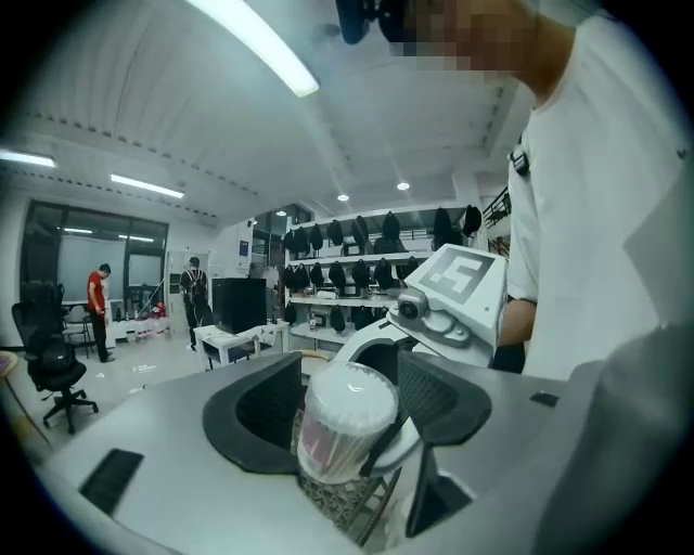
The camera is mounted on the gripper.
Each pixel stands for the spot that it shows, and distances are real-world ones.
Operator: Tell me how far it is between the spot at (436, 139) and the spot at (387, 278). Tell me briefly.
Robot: Just about 1.76 m.
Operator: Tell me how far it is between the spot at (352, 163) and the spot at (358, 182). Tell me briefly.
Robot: Just about 0.47 m.
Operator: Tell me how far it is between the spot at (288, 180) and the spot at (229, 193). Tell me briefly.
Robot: Just about 1.27 m.
